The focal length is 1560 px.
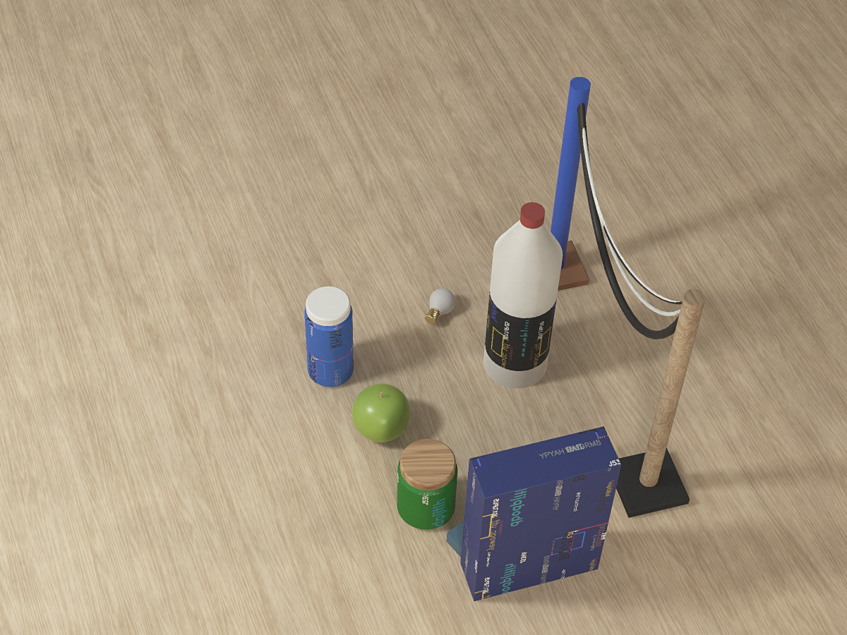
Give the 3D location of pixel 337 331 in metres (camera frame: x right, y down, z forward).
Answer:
(-0.112, 0.018, 2.028)

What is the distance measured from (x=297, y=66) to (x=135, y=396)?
68.2cm

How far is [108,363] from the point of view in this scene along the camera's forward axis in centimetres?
214.3

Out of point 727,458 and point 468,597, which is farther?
point 727,458

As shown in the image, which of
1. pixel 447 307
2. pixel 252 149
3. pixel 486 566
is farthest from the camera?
pixel 252 149

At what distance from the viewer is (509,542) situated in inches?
72.40

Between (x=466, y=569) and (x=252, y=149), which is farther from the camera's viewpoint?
(x=252, y=149)

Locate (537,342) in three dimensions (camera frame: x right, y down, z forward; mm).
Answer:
(150, 33, 2062)

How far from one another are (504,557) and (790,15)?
1.22 meters

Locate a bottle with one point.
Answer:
[522,300]

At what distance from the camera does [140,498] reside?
2011 millimetres

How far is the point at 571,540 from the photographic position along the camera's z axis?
6.172 feet

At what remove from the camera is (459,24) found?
2595mm

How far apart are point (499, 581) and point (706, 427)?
1.276 feet

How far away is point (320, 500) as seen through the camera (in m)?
2.02

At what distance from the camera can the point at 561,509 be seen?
1814 millimetres

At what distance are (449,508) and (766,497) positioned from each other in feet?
1.37

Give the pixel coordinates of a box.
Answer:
(538,512)

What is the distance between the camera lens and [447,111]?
2466 mm
